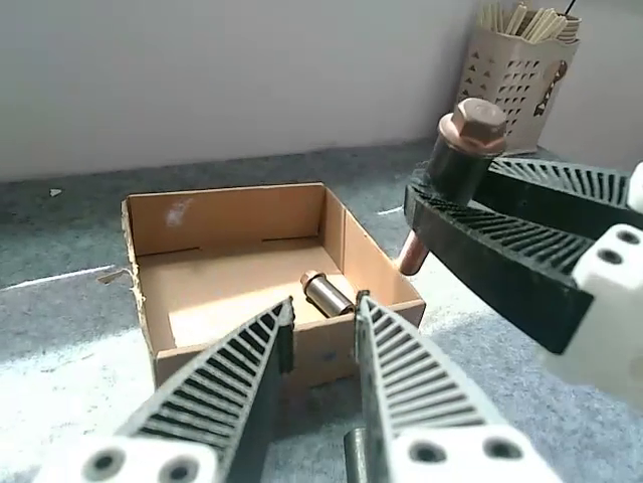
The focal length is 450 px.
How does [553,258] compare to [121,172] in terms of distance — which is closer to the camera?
[553,258]

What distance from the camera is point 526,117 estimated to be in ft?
2.000

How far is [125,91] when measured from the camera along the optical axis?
41.9 centimetres

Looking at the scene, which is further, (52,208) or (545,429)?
(52,208)

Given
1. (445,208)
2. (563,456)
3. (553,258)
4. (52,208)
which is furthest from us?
(52,208)

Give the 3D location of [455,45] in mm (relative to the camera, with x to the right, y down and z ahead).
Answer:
(173, -251, 584)

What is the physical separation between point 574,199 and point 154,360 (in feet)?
0.599

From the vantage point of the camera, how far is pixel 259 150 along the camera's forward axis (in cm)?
52.7

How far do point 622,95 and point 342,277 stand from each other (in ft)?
2.373

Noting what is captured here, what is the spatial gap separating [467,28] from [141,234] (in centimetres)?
48.1

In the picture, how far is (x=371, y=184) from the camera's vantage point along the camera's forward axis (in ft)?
1.672

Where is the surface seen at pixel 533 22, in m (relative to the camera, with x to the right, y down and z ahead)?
(0.260, -0.268, 0.556)

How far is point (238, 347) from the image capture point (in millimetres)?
110

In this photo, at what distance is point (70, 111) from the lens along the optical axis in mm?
405

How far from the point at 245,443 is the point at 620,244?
94 millimetres

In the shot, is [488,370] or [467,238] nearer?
[467,238]

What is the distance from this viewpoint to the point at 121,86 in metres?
0.414

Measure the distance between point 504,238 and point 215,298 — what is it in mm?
234

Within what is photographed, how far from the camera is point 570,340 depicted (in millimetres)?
109

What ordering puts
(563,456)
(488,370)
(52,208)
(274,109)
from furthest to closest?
1. (274,109)
2. (52,208)
3. (488,370)
4. (563,456)

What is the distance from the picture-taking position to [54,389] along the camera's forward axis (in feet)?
0.800

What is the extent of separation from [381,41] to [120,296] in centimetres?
40.1

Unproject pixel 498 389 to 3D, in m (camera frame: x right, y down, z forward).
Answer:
(0.112, 0.093, 0.287)
